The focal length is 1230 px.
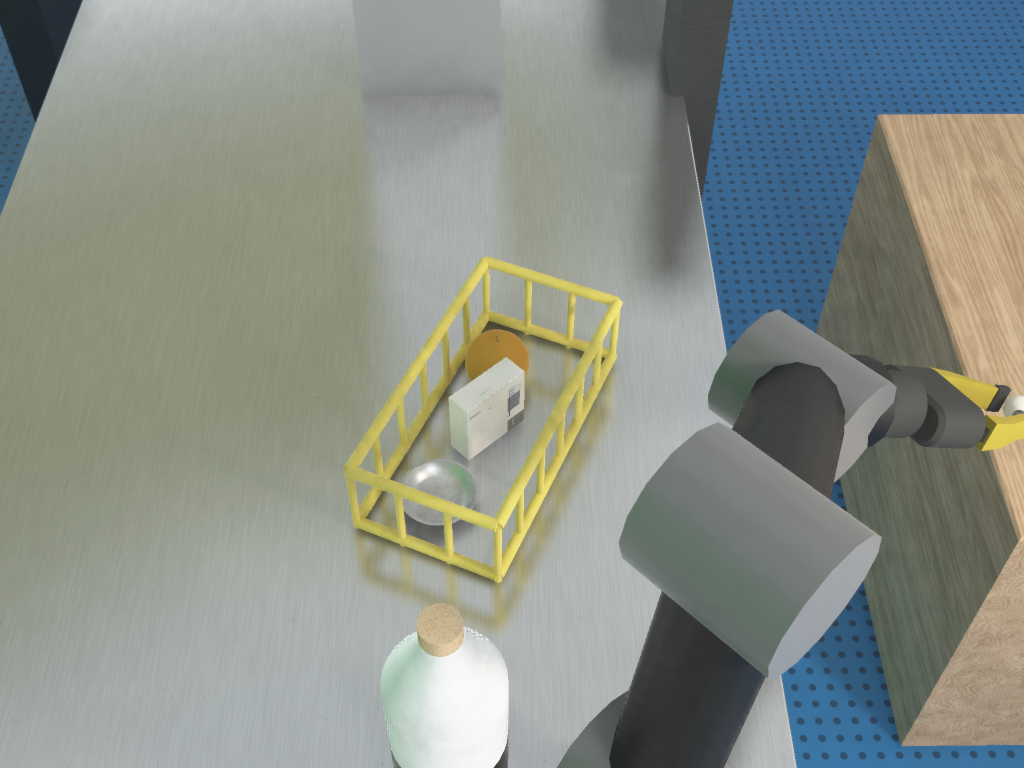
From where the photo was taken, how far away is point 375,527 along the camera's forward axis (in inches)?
46.88

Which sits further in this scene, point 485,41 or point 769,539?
point 485,41

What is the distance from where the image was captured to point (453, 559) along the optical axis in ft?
3.835

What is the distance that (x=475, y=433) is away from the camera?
1.236m

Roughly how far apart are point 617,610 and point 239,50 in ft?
3.315

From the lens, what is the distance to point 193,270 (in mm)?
1438

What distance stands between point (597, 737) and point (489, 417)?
0.407m

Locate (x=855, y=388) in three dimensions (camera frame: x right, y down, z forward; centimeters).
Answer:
(27.2, 0.4, 97.3)

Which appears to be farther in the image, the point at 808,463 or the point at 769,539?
the point at 808,463

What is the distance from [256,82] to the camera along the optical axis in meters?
1.675

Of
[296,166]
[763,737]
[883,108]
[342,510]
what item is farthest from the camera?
[883,108]

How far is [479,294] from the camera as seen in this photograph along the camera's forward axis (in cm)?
141.4

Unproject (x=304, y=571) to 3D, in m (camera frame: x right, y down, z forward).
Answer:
(-0.198, 0.179, 1.173)

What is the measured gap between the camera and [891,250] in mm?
1954

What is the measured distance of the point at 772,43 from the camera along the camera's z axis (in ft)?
10.363

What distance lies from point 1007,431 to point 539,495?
1.434 ft

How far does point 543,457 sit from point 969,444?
0.384 m
